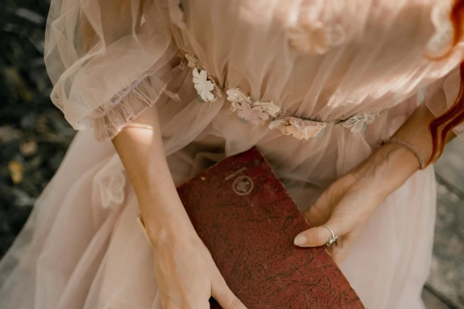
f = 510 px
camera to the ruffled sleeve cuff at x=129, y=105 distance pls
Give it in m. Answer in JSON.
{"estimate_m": 0.613}

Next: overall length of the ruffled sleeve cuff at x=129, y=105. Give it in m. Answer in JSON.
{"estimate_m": 0.126}

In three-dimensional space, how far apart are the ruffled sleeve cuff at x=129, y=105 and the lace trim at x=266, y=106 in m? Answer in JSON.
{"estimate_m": 0.164}

